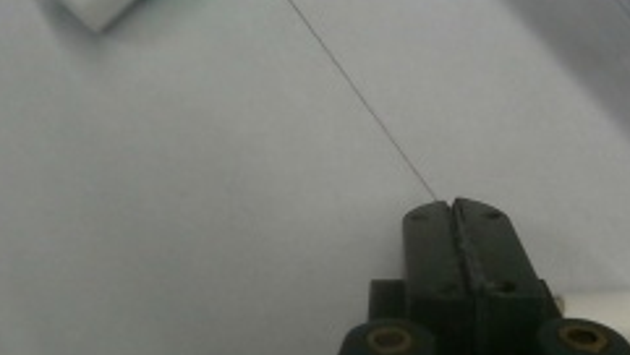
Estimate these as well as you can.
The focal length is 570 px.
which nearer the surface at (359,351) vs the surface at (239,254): the surface at (359,351)
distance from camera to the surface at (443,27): 5.2 inches
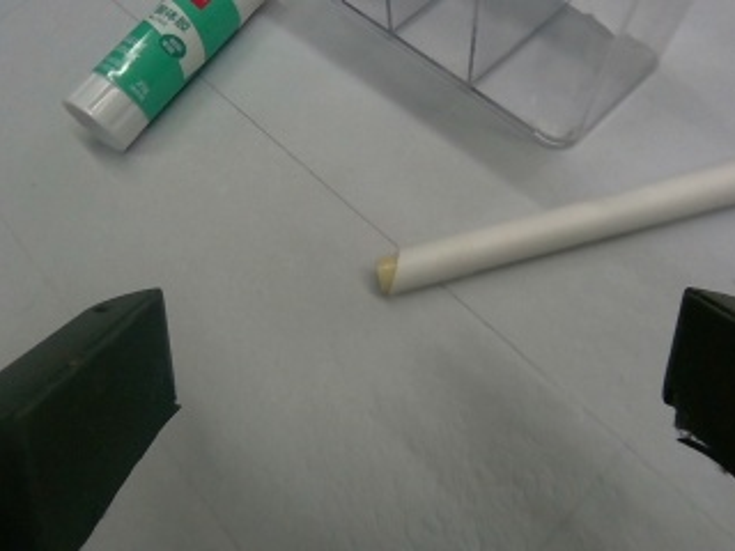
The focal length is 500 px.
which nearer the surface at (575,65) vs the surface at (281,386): the surface at (281,386)
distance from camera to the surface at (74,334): 2.9 inches
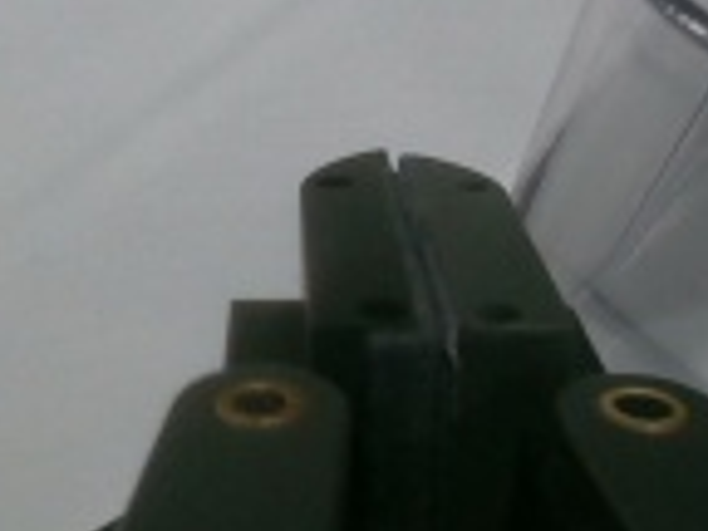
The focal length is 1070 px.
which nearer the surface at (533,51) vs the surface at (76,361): the surface at (76,361)
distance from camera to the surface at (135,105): 7.0 inches
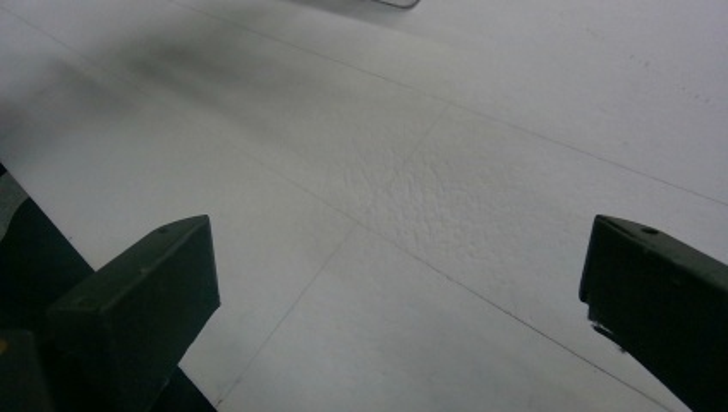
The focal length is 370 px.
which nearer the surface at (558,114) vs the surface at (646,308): the surface at (646,308)
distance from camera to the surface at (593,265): 3.4 inches
